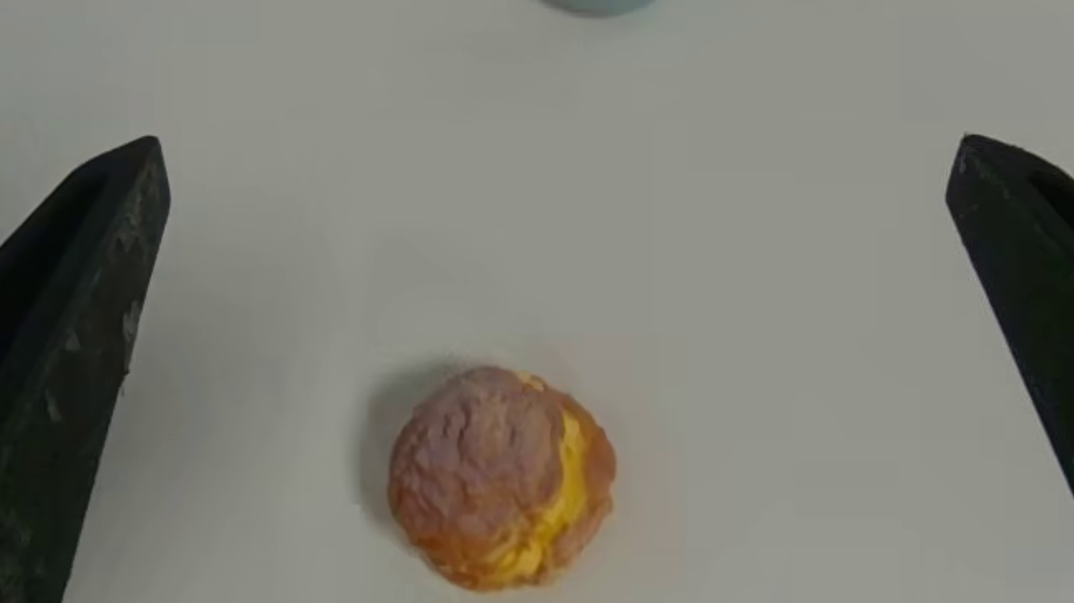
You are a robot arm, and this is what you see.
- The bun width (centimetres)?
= 7.2
